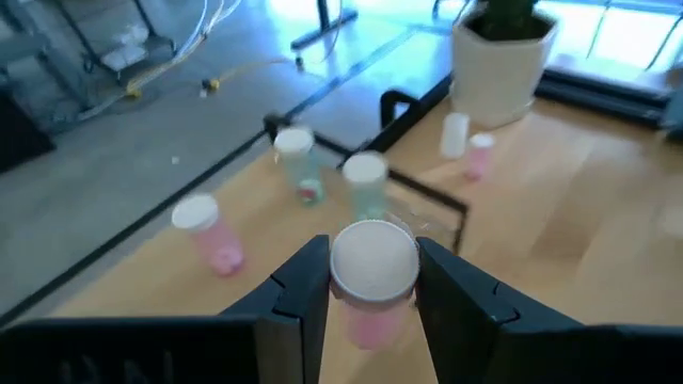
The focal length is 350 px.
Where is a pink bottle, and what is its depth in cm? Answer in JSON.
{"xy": [195, 218], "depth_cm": 21.2}
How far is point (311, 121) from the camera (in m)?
2.130
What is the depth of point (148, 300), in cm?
24.4
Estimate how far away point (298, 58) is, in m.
2.678
